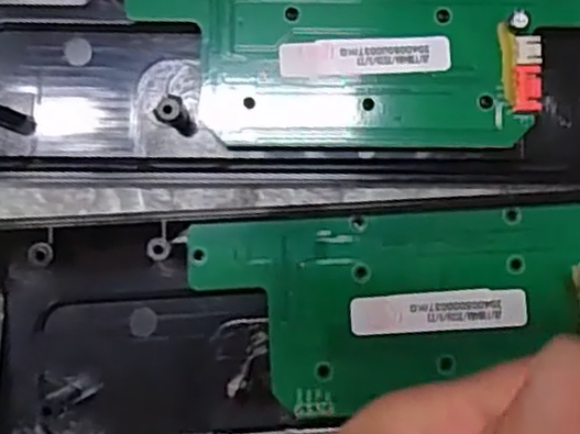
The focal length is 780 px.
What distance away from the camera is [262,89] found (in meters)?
0.220

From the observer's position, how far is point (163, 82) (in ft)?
0.748

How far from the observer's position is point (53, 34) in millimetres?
227

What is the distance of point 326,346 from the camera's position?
21.9 cm

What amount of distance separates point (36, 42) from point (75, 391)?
0.328 ft

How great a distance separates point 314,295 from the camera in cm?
22.0

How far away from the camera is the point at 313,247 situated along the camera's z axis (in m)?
0.220

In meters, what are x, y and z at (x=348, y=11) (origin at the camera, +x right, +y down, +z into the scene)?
(0.017, -0.060, 0.221)

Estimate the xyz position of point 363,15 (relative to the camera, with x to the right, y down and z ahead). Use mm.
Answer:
(22, -59, 221)

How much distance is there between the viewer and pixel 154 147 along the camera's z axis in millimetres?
228

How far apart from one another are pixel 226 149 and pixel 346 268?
0.161ft

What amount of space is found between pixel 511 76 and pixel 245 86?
0.076m

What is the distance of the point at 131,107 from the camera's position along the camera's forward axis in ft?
0.747

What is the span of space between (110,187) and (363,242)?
7.6 centimetres

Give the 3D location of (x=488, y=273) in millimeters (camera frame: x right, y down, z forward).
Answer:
(56, 16, 219)

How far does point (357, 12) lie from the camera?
0.724ft

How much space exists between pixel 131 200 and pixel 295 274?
54 millimetres

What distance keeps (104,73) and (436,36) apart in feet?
0.320
